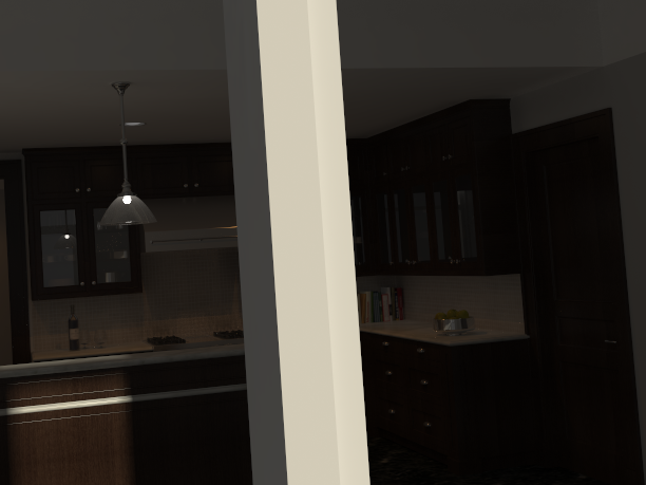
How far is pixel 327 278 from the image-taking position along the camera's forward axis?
1170 mm

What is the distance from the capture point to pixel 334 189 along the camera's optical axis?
3.86 feet

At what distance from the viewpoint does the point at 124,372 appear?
189 inches

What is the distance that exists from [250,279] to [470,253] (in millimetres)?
5773

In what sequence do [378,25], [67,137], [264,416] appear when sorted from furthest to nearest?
[67,137] > [378,25] > [264,416]

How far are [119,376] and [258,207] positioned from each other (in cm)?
387

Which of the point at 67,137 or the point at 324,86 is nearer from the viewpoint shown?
the point at 324,86

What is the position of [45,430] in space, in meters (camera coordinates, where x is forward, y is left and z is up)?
(4.67, 1.40, -0.94)

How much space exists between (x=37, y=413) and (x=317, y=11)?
3.93m

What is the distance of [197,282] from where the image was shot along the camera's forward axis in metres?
8.28

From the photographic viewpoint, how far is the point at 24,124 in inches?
247

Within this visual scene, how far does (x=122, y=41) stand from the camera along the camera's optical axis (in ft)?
15.6

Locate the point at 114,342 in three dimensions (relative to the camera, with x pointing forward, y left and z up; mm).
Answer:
(8020, 1804, -866)

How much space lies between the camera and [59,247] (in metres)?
7.61

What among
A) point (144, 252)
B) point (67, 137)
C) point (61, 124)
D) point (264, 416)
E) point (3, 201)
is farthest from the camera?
point (3, 201)

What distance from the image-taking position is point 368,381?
8045 millimetres

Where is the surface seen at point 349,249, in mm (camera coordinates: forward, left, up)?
(1181, -33, -9)

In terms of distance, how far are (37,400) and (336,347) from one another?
151 inches

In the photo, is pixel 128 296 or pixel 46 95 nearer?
pixel 46 95

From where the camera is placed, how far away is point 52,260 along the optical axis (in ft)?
24.9

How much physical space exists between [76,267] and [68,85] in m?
2.89

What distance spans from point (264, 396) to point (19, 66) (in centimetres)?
389

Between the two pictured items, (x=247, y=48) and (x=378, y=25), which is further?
(x=378, y=25)
